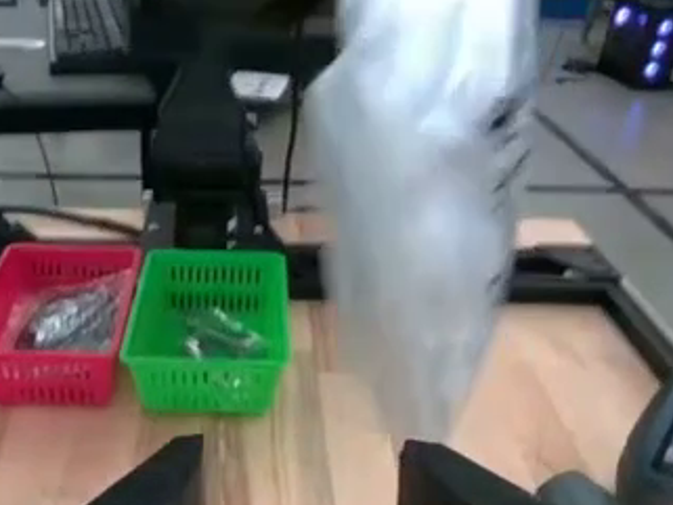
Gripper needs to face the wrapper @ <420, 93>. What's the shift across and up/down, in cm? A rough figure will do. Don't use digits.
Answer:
Right by two centimetres; up by six centimetres.
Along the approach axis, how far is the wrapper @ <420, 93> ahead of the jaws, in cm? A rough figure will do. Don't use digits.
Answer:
Two centimetres.
